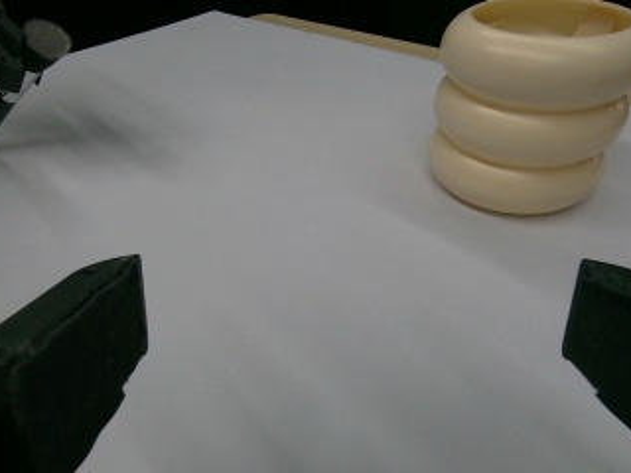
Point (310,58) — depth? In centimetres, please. The camera is separated from point (310,58) by 47.3 centimetres.
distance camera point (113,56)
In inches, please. From where the picture was taken, point (113,56) is about 20.3 inches away.
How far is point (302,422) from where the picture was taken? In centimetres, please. The z-distance from the camera to point (302,422) is 16.9 centimetres.
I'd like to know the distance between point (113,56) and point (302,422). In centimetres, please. Point (113,56) and point (302,422) sit about 51.5 centimetres from each other.
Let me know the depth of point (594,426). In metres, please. The camera sees point (594,426) at a depth of 0.161 metres.
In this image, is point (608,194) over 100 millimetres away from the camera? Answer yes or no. Yes
